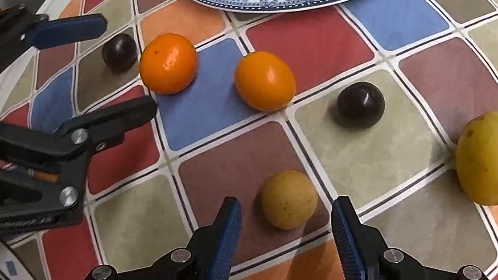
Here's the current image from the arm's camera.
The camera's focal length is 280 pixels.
Prompt: Do you know how wide the brown fruit at 289,200 is, in centimetres?
Response: 2.7

Prompt: If you measured from the camera, would the yellow fruit at 496,158 or the blue-rimmed white plate at 282,2 be closer?
Response: yellow fruit

